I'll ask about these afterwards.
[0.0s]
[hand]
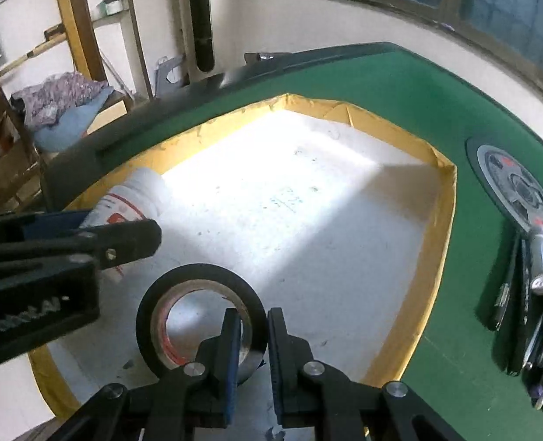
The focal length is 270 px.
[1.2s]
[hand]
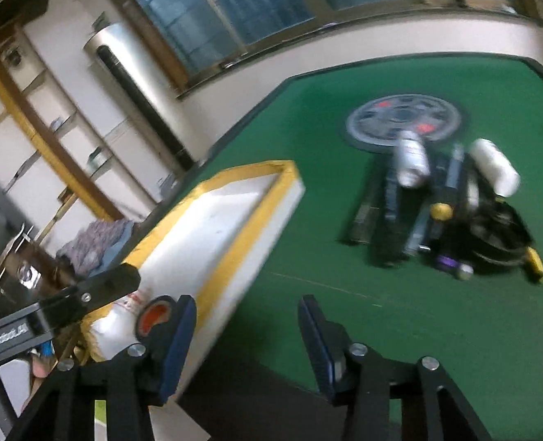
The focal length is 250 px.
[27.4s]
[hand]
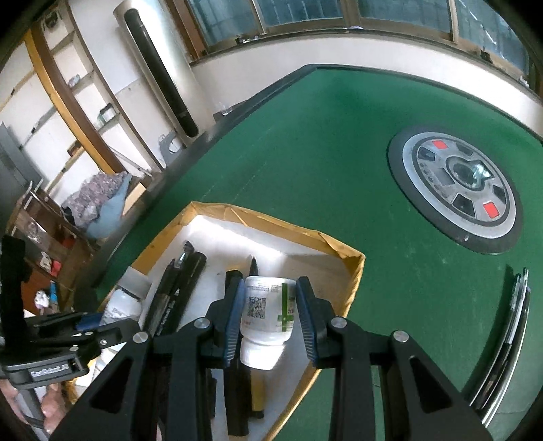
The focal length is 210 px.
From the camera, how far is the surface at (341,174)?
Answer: The surface at (341,174) sits about 22.5 cm away.
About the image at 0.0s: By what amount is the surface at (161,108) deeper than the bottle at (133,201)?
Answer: The surface at (161,108) sits 16.8 cm further back.
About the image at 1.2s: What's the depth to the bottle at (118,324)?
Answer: Roughly 25.2 cm from the viewpoint.
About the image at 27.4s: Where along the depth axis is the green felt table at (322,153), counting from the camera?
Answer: Maybe 25.5 cm.
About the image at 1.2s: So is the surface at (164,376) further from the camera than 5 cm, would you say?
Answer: yes
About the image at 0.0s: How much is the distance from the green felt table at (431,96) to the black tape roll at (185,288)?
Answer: Around 51.0 cm.
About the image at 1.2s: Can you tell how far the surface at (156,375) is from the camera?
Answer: The camera is 6.3 cm from the surface at (156,375).
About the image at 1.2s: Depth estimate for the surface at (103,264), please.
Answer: The depth is 129.0 cm.
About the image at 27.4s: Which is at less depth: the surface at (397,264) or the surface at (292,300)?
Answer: The surface at (292,300) is closer to the camera.
